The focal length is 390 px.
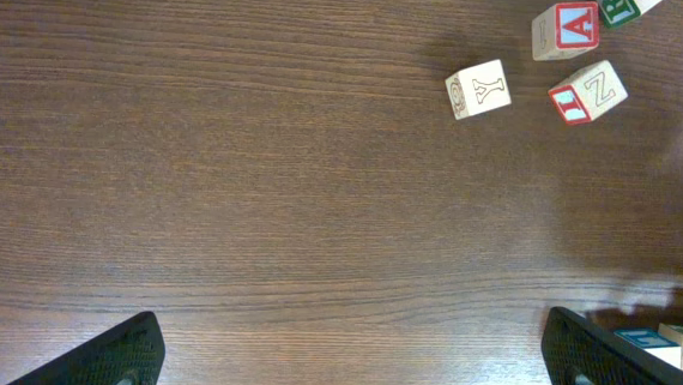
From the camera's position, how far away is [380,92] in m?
0.282

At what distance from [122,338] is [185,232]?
0.706 feet

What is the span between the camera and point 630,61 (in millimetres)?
286

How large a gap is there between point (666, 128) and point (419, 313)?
0.240 meters

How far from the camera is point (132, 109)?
0.278 metres

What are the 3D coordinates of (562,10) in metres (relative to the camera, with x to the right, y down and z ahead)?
(0.146, -0.121, 0.250)

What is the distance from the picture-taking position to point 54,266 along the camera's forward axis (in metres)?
0.284

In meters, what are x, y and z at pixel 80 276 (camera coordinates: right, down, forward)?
(-0.188, 0.061, 0.285)

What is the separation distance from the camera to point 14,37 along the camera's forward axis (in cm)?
27.3

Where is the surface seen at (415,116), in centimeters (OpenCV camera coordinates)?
(5.4, -5.5, 28.4)

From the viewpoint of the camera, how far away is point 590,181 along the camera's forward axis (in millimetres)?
292

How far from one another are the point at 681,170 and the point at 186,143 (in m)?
0.378

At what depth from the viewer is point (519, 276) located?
0.969 ft

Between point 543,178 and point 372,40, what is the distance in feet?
0.541

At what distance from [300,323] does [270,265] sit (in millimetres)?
49

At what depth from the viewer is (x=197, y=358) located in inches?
11.51

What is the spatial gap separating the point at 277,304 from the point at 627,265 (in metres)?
0.275

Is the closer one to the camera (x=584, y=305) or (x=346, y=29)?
(x=346, y=29)

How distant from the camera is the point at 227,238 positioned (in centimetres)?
28.6
